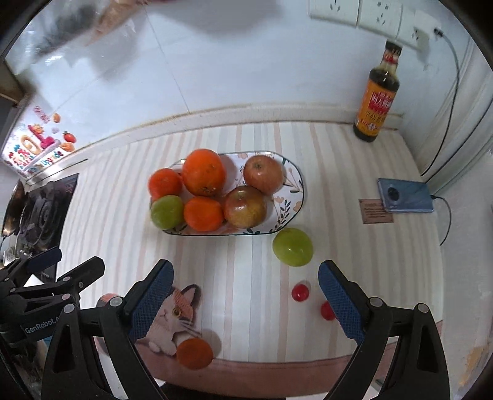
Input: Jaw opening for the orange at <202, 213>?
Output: 5.9 centimetres
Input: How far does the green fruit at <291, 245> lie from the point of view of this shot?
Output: 25.1 centimetres
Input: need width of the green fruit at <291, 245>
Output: 6.0 centimetres
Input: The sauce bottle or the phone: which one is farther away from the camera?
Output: the phone
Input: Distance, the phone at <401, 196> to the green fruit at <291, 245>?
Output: 26.5 centimetres
